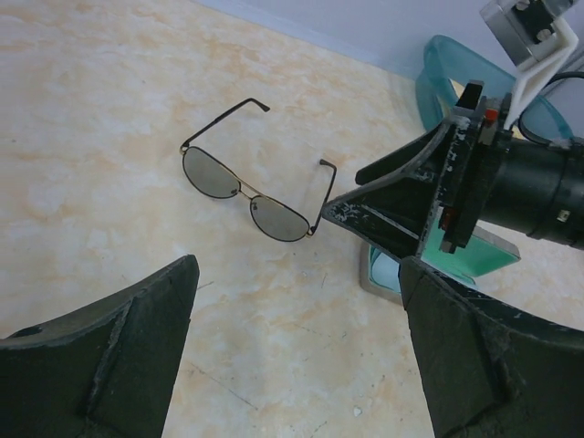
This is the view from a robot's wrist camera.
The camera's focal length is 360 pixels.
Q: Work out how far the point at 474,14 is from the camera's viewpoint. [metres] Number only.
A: 0.615
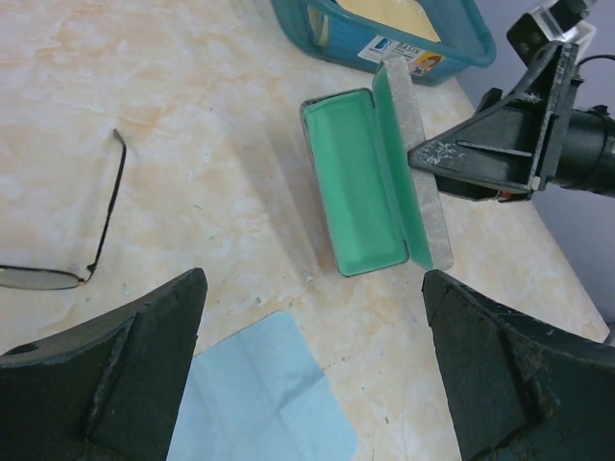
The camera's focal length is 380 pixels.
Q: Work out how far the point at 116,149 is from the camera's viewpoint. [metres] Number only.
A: 0.311
